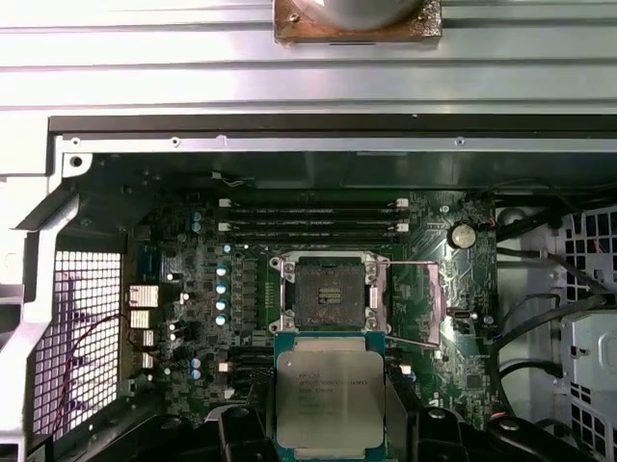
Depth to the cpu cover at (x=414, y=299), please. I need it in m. 0.325 m
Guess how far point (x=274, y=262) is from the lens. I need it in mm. 330 mm
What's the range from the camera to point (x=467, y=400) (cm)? 31.9 cm
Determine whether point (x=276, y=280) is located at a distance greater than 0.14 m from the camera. yes
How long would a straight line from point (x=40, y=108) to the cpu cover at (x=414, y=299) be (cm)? 38.5 cm
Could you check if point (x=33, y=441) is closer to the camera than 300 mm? yes
